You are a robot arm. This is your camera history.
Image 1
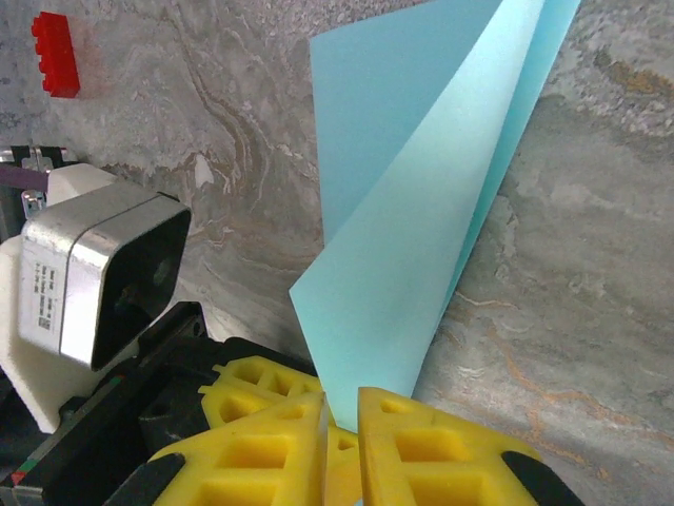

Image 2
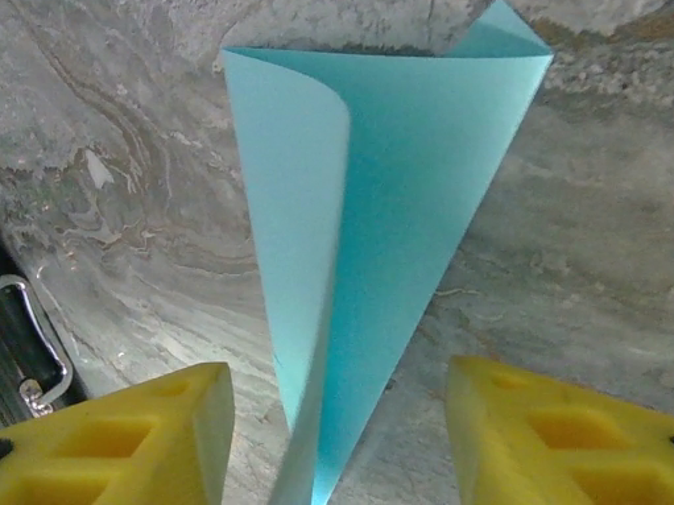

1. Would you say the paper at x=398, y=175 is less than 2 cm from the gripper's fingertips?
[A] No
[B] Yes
A
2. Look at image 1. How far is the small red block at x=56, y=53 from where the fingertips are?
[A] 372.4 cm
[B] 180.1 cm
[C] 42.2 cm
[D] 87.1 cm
C
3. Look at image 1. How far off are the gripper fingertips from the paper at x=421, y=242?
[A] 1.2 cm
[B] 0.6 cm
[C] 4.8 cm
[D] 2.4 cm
C
